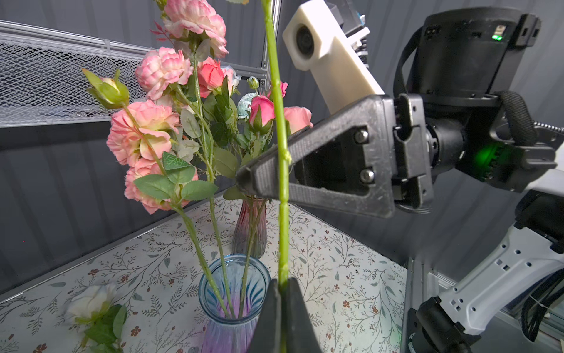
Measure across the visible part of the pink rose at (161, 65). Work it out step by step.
Physical span ≈ 4.0 cm
Edge pixels: (153, 50), (170, 83)
Span in the image = sqrt((170 - 153)^2 + (83 - 50)^2) = 37 px
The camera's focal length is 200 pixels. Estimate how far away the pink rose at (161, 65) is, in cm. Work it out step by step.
Depth = focal length * physical span / span in the image = 200 * 4.0 / 37 = 21.6 cm
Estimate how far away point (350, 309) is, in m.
0.511
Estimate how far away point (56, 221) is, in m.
0.456
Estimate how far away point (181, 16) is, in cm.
23.0
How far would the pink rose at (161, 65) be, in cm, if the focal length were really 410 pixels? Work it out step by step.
Depth = focal length * physical span / span in the image = 410 * 4.0 / 37 = 44.3 cm
